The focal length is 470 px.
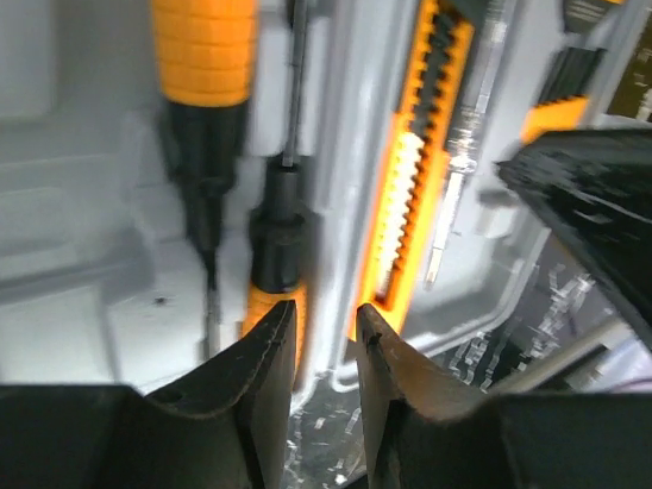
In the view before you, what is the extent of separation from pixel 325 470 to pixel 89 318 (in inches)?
8.61

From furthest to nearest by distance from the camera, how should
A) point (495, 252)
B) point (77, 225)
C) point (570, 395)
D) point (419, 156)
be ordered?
1. point (495, 252)
2. point (419, 156)
3. point (77, 225)
4. point (570, 395)

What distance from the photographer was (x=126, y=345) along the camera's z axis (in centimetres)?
14.2

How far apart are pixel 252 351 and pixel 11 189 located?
6.8 cm

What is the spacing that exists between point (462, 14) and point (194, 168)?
0.085 m

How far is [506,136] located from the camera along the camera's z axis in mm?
179

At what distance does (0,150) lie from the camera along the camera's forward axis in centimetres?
10.1

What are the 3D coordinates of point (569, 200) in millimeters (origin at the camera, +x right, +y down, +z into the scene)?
(62, -11, 117)

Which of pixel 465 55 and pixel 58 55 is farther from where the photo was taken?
pixel 465 55

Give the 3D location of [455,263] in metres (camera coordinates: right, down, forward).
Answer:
(0.064, 0.009, 0.230)

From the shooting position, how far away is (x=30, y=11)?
0.089 meters

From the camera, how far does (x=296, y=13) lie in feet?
0.369

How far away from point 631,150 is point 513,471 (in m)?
0.100

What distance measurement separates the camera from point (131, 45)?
0.338 ft

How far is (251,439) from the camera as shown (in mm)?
71

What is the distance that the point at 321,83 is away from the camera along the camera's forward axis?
0.124 metres

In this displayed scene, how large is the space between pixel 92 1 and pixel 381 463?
10.6 centimetres

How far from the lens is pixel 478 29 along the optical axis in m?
0.138

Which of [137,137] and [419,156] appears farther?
[419,156]

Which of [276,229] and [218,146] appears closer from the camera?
[218,146]

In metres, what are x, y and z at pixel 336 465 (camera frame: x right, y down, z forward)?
(0.007, 0.146, 0.303)

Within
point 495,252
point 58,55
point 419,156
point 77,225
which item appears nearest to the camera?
point 58,55
